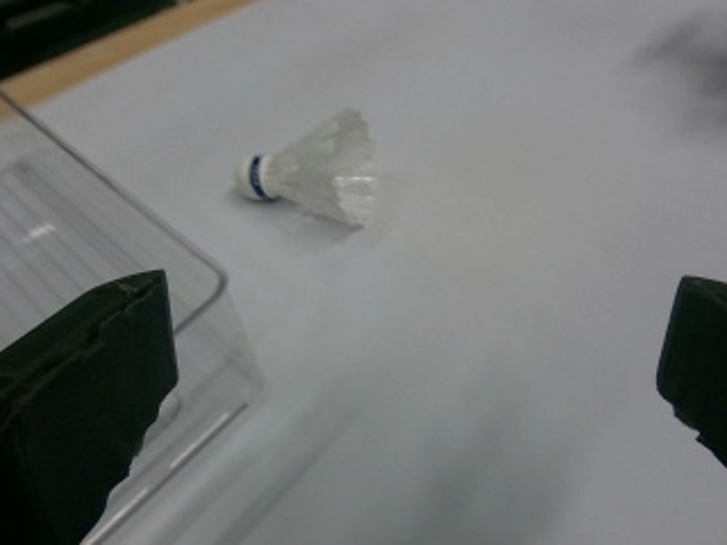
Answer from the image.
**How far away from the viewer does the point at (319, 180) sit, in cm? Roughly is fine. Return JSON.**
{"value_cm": 26}

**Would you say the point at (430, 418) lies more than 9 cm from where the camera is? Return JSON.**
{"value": true}

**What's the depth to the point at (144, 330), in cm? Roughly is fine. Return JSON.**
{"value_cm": 8}

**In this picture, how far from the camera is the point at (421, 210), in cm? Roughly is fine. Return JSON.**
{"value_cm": 29}

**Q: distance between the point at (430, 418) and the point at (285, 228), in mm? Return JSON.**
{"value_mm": 134}

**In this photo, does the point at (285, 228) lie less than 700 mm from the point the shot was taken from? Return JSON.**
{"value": true}

